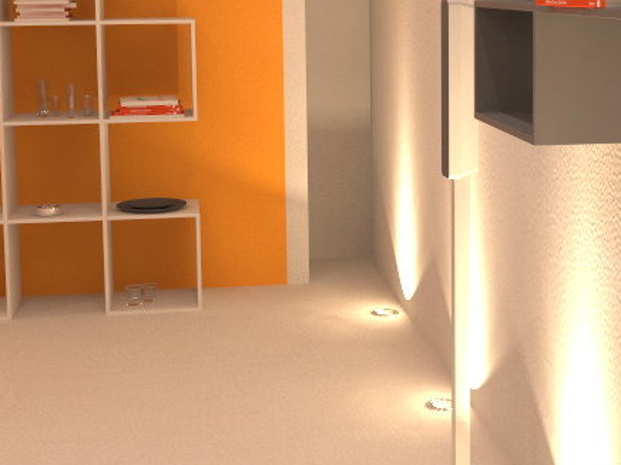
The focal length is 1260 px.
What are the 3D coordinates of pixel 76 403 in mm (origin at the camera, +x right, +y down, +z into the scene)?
(-763, 553, 4232)

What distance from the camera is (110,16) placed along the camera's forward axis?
5.45m

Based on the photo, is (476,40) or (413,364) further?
(413,364)

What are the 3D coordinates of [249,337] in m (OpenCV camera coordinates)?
(-0.23, 0.40, 4.94)

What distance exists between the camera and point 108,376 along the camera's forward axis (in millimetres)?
4509

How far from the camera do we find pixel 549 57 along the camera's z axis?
230cm

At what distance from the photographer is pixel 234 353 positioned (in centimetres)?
474

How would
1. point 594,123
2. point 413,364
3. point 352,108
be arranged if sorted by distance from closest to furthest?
1. point 594,123
2. point 413,364
3. point 352,108

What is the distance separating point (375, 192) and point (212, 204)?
31.7 inches

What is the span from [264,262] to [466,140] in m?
2.69

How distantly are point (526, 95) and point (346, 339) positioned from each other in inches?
88.0

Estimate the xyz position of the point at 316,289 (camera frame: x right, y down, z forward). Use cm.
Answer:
(3, 25, 567)

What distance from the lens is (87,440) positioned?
12.8 ft

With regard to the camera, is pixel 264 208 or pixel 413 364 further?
pixel 264 208

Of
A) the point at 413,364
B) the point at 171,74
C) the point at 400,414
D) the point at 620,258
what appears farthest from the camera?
the point at 171,74

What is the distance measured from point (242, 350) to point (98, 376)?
55cm

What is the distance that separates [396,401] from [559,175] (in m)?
1.36

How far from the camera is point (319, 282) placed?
5797 millimetres

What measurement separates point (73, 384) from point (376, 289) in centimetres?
167

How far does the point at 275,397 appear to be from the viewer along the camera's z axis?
4237 millimetres

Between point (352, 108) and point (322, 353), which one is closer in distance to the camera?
point (322, 353)

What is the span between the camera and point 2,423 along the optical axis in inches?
160

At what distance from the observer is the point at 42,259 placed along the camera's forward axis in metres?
5.63
